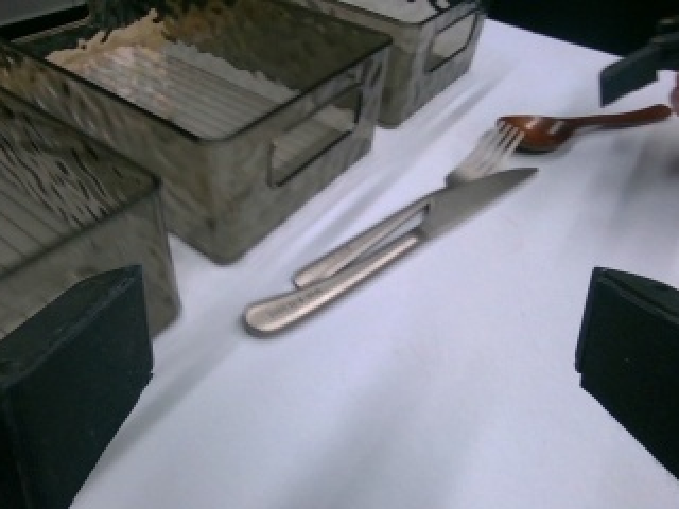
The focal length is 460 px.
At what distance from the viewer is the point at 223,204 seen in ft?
0.702

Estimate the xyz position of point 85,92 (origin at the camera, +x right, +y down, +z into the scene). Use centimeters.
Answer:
(-12.2, -7.8, 21.5)

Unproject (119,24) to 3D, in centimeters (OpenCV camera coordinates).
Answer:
(-18.8, -19.7, 38.5)

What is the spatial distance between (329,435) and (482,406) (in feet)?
0.226

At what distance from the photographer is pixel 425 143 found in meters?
0.340

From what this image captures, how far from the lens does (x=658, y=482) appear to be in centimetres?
18.8

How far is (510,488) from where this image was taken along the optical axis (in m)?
0.181

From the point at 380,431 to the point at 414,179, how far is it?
0.573ft

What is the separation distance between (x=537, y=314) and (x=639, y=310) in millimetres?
174

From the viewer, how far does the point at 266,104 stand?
356 millimetres

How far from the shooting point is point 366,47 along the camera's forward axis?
0.942 ft

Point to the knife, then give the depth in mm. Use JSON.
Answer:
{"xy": [382, 259], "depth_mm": 253}

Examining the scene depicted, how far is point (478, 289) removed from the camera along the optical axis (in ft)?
0.816

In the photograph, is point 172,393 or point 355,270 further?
point 355,270

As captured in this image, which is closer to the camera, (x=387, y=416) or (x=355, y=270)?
(x=387, y=416)

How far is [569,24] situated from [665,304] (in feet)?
1.849

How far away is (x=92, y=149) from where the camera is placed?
18.4 centimetres

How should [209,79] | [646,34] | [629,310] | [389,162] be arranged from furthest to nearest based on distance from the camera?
[646,34], [209,79], [389,162], [629,310]
